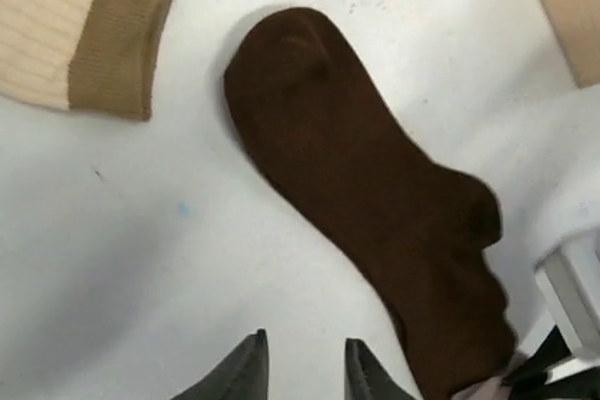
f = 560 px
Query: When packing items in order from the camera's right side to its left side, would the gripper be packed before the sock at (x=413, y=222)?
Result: no
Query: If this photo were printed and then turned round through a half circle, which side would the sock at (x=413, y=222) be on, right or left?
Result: left
